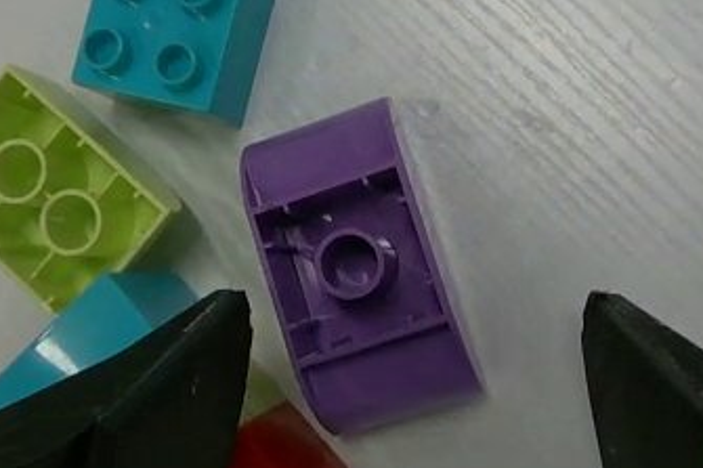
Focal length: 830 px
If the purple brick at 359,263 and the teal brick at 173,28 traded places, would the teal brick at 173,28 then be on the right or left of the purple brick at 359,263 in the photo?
right

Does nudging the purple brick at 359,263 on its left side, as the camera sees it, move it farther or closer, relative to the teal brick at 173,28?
farther

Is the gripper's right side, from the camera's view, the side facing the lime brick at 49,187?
no

